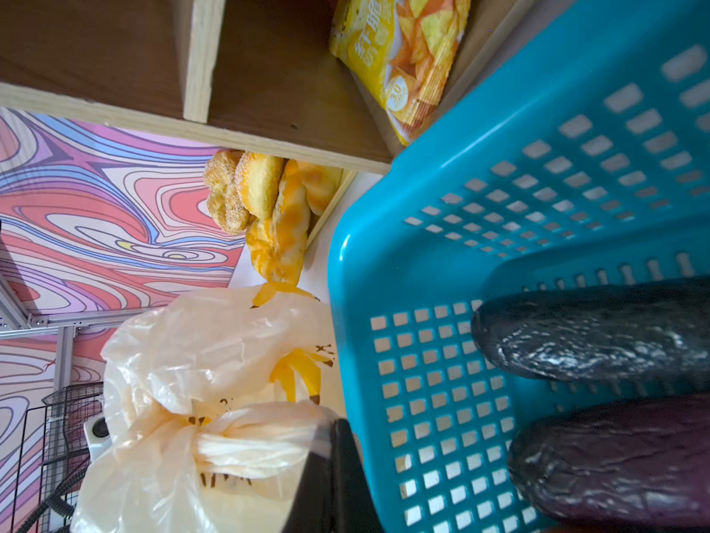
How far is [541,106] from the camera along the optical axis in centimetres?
8.2

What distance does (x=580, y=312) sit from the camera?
13.1cm

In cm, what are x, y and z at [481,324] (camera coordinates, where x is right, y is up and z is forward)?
(6.7, -2.9, 16.4)

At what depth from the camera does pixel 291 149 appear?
18.7 cm

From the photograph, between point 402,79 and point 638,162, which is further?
point 402,79

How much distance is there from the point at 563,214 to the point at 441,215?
0.051 m

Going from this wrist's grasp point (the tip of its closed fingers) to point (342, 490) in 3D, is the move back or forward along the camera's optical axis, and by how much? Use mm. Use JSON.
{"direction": "back", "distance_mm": 30}

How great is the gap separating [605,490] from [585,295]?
70mm

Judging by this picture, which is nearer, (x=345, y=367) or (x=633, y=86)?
(x=633, y=86)

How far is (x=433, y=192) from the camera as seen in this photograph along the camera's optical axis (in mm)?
116

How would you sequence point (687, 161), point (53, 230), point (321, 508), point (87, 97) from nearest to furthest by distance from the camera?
point (321, 508)
point (687, 161)
point (87, 97)
point (53, 230)

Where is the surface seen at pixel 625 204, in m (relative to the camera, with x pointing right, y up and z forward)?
(0.106, 0.023, 0.125)

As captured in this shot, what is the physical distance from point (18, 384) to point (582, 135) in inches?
41.45

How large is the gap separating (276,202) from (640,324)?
363 millimetres

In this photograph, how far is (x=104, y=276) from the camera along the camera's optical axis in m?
0.671

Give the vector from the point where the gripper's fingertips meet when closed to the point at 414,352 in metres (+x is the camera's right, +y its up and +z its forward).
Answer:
(0.039, 0.006, 0.069)

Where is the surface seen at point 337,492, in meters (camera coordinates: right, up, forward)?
(-0.004, -0.046, 0.065)

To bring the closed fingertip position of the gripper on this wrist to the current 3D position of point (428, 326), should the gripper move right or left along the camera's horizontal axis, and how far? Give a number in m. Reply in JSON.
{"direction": "right", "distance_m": 0.048}

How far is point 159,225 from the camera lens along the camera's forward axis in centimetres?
59.1

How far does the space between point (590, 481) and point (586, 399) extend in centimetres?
4.6

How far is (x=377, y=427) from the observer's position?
5.75 inches

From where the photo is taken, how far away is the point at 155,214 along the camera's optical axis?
56.4 centimetres

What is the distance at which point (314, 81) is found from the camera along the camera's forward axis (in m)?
0.234

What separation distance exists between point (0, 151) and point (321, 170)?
1.528 feet

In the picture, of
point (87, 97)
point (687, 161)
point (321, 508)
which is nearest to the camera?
point (321, 508)

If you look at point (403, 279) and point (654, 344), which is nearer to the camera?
point (654, 344)

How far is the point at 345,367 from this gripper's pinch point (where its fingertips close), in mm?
59
